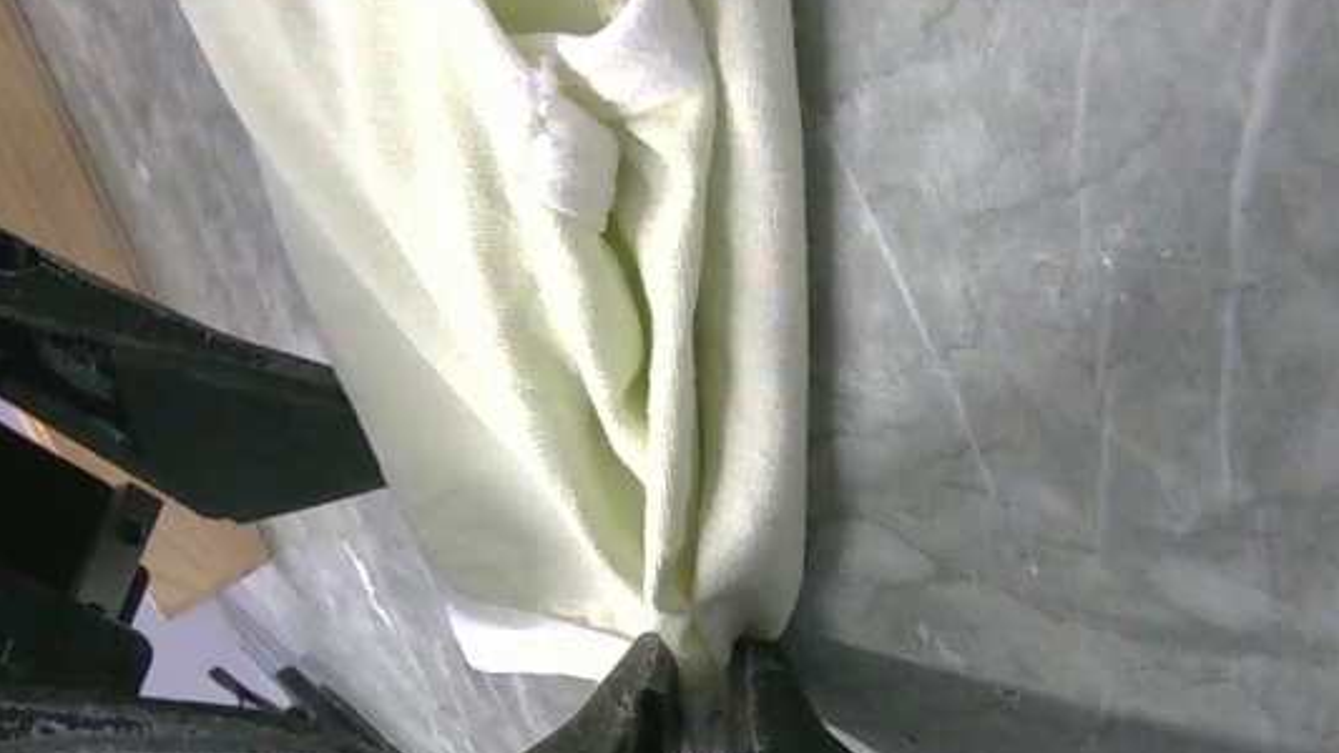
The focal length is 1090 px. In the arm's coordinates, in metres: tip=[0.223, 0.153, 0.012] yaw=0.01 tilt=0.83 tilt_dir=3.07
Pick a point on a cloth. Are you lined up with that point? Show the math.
Cloth: pixel (513, 89)
Going straight down, the gripper lands at: (750, 637)
Gap right in the picture ≈ -0.008 m
Gap up in the picture ≈ 0.081 m
Picture right, in the arm's axes = (cos(yaw), sin(yaw)) = (cos(0.01), sin(0.01)) = (1.000, 0.010)
Picture up, in the arm's axes = (-sin(yaw), cos(yaw)) = (-0.010, 1.000)
Move = gap right * picture right + gap up * picture up = -0.008 * (1.000, 0.010) + 0.081 * (-0.010, 1.000) = (-0.009, 0.081) m
New position = tip + move = (0.223, 0.153) + (-0.009, 0.081) = (0.214, 0.234) m
Distance to move = sqrt((-0.009)^2 + 0.081^2) = 0.081 m
Lined up (within 0.02 m)? 0.081 >= 0.02, so no
